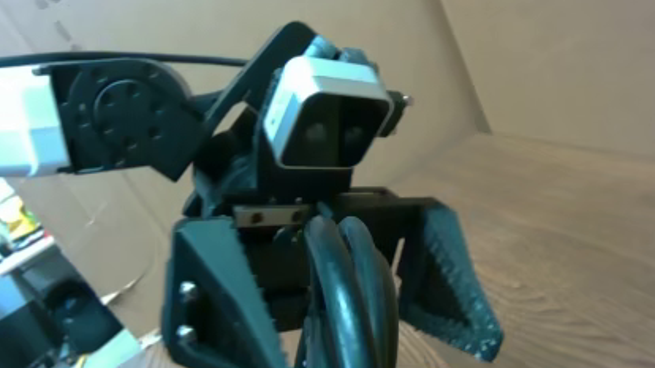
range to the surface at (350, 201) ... 25.0 centimeters
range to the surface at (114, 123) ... 27.3 centimeters
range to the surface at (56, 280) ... 372.5 centimeters
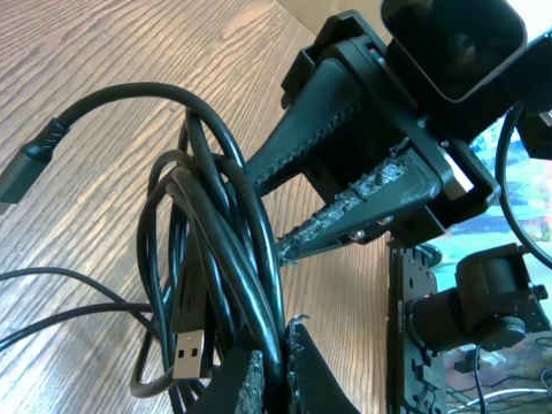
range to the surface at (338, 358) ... 39.0 centimeters
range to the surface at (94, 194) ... 32.4 centimeters
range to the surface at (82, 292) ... 28.0 centimeters
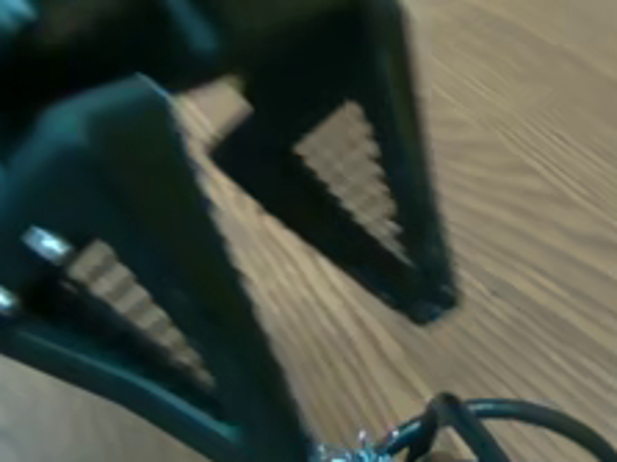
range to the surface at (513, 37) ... 58.3 centimeters
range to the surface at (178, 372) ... 17.8 centimeters
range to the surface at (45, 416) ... 43.3 centimeters
